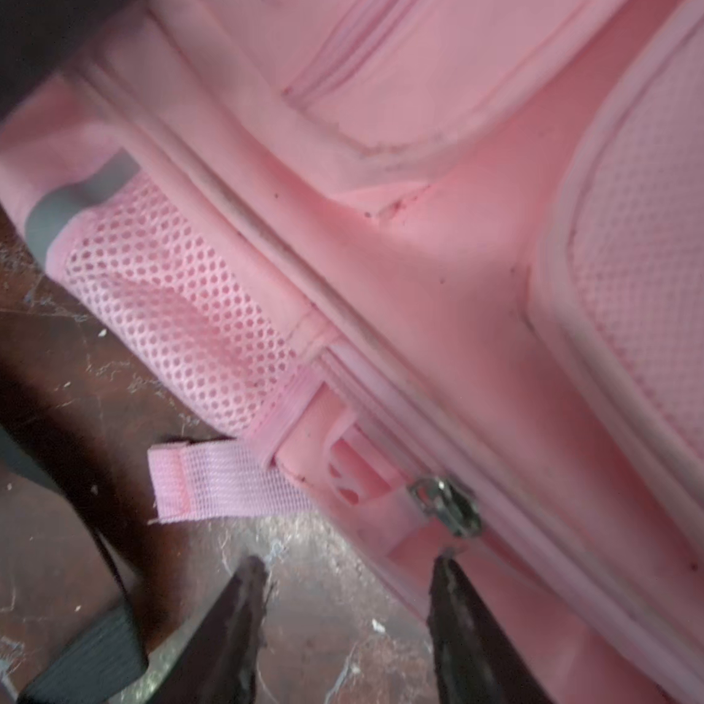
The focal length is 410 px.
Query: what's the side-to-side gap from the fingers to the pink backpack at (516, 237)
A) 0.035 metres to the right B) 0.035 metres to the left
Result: A) 0.035 metres to the right
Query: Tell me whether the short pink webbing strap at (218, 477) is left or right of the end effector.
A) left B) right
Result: A) left
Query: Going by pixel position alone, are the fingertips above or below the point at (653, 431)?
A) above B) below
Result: B) below
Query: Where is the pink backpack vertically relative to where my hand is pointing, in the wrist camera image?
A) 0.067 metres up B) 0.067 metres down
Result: A) 0.067 metres up
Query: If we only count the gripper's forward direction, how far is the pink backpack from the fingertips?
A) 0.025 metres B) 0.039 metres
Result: A) 0.025 metres
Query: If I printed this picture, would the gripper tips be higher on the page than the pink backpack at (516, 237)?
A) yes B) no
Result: B) no
